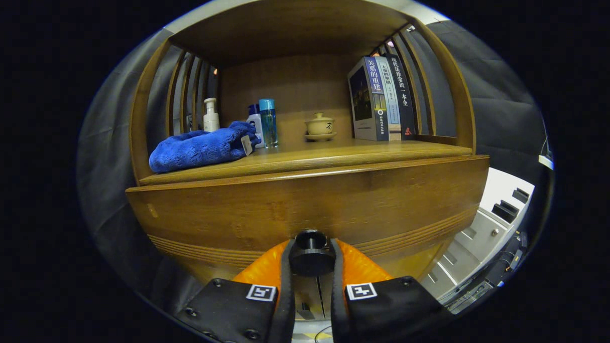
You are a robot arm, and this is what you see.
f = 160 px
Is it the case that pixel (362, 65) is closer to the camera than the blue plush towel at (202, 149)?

no

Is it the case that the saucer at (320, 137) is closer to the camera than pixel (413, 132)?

no

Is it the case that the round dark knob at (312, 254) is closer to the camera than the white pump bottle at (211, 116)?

yes

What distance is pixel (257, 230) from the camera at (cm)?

14.6

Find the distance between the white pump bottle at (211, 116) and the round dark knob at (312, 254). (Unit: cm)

45.7

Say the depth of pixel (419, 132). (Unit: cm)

30.4

